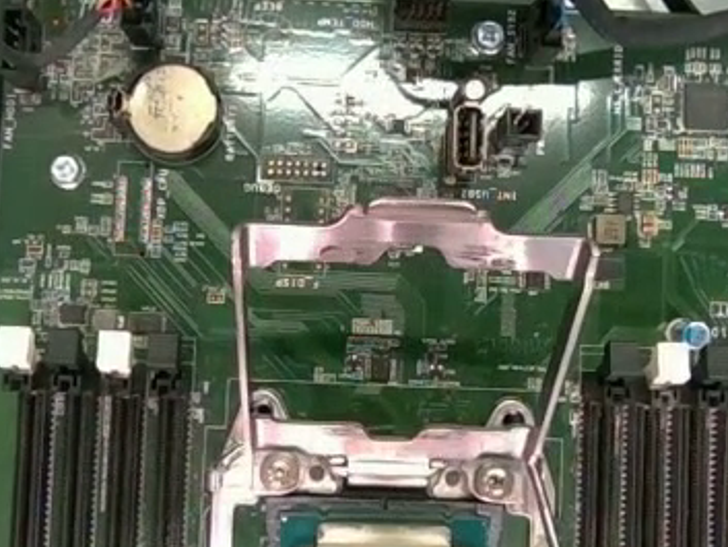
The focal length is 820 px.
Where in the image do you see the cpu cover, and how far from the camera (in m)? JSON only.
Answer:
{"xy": [409, 232], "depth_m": 0.133}

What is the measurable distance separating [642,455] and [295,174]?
0.325 ft

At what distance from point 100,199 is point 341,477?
82 mm

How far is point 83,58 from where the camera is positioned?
18.6 centimetres

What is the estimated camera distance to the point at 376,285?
0.606 ft

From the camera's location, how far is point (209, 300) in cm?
18.3

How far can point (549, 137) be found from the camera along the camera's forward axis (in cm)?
19.0

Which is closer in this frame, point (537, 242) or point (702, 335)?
point (537, 242)

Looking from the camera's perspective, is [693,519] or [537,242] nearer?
[537,242]

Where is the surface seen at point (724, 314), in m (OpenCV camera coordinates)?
(0.082, 0.010, 0.188)

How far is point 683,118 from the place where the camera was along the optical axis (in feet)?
0.631

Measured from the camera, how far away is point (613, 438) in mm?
181

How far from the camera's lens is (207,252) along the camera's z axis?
0.603ft

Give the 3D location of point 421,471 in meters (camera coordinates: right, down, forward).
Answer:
(0.012, 0.043, 0.176)

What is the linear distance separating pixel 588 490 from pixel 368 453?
5.0cm

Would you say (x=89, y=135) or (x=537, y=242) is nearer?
(x=537, y=242)

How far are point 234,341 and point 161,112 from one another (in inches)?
2.09

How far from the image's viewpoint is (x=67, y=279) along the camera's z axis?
0.595 feet
